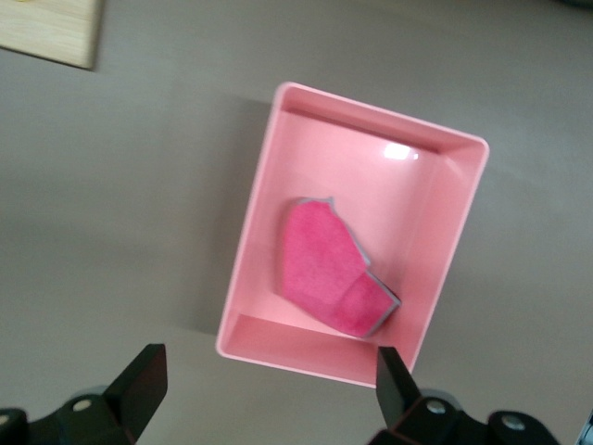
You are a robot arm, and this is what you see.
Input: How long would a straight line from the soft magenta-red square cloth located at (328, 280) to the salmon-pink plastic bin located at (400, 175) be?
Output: 17.8 cm
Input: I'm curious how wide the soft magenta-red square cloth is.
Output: 12.2 cm
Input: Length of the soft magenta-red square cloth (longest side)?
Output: 21.3 cm
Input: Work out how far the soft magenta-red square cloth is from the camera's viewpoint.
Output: 50.8 cm
